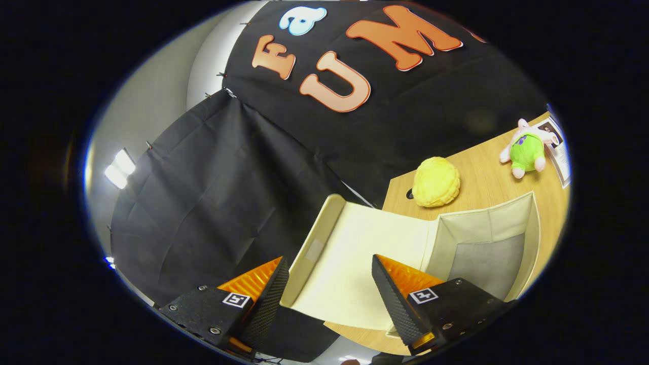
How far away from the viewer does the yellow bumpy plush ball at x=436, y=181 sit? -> 39.3 cm
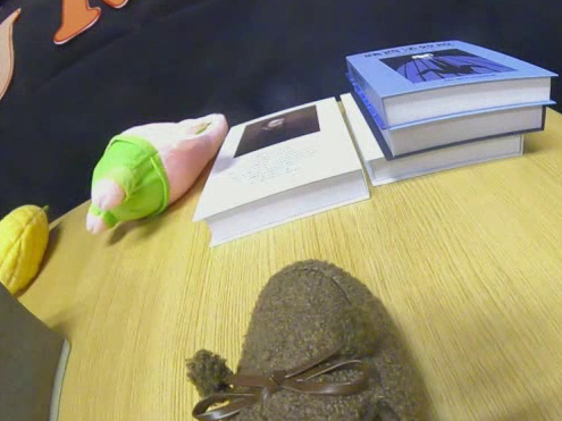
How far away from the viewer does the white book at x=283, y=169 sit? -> 36.8 cm
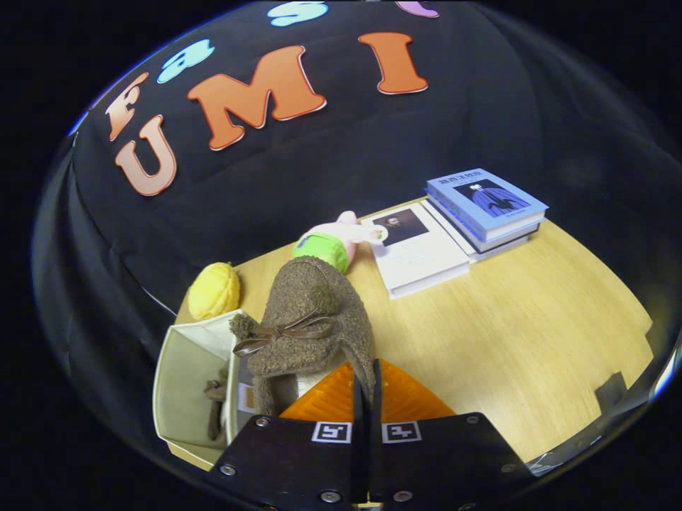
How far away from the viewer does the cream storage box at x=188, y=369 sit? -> 28.7 cm
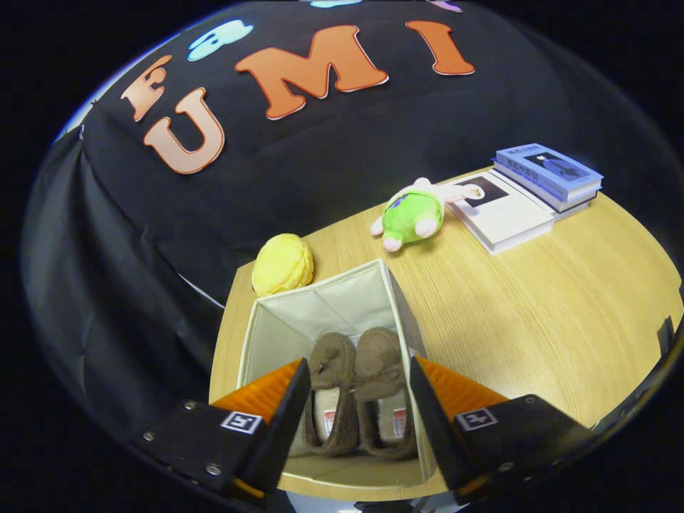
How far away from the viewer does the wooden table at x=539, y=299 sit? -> 25.9 cm
